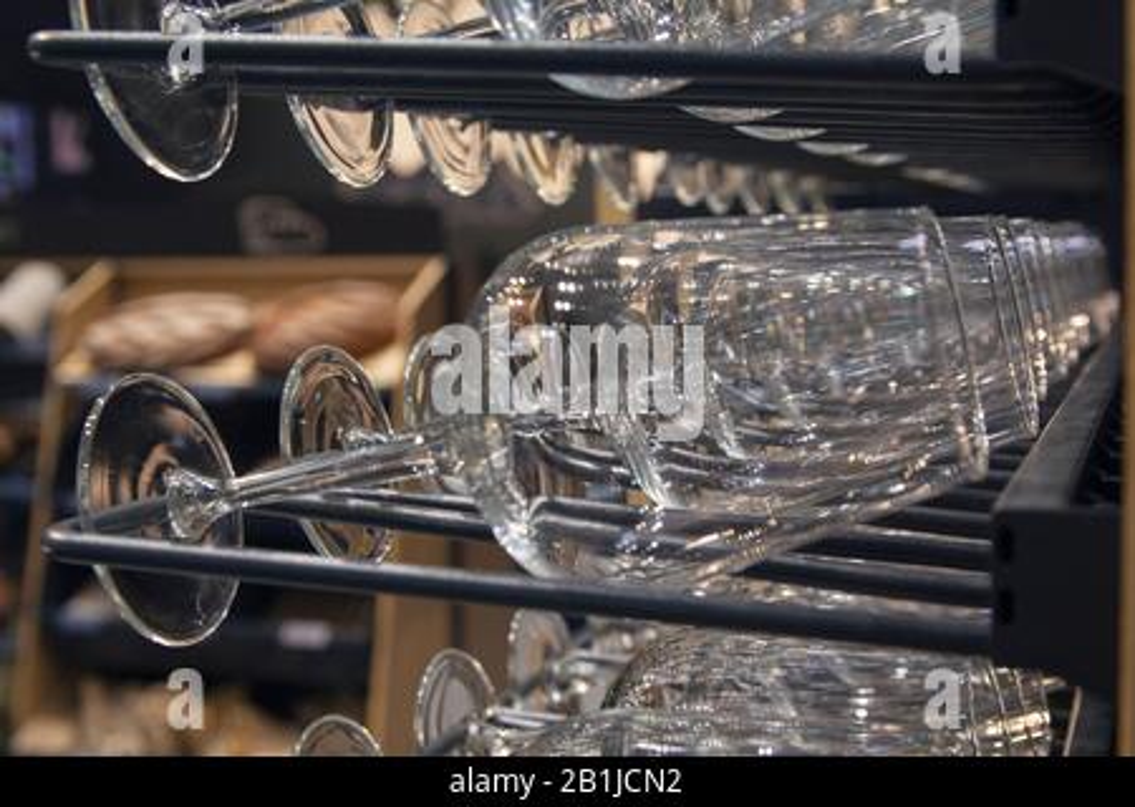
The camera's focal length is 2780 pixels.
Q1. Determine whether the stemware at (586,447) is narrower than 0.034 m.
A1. no

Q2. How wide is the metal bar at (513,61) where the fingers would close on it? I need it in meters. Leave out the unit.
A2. 0.007

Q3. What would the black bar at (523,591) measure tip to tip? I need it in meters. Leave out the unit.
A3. 0.204

